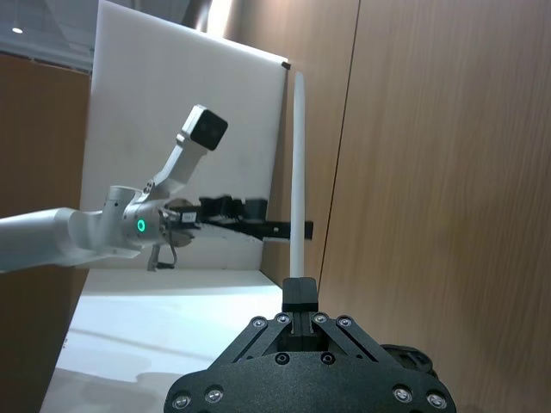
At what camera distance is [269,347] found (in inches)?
5.36

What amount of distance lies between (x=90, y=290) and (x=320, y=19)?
2.935 feet

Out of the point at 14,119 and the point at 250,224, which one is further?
the point at 14,119

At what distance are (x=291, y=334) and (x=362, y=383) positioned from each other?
0.157ft

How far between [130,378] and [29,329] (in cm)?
60.6

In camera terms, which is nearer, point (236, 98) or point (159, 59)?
point (159, 59)

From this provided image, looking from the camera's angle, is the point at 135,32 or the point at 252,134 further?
the point at 252,134

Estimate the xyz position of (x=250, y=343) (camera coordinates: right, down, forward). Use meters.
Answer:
(-0.011, 0.056, 0.138)

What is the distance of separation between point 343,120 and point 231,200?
52.9 cm

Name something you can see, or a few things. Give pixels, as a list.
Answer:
- straw (297,180)

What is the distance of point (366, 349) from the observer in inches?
5.27

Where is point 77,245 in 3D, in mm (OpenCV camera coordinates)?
(-258, 50, 433)

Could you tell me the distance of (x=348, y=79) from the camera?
757 millimetres

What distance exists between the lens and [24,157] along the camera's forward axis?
819mm

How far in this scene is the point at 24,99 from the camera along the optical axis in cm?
80.0

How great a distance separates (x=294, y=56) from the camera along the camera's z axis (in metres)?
1.037

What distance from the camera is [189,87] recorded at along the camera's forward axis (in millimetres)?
952

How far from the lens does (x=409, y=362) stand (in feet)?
1.360
